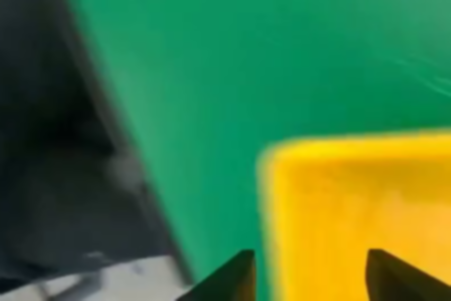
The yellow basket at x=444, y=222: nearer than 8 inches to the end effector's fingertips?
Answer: Yes.
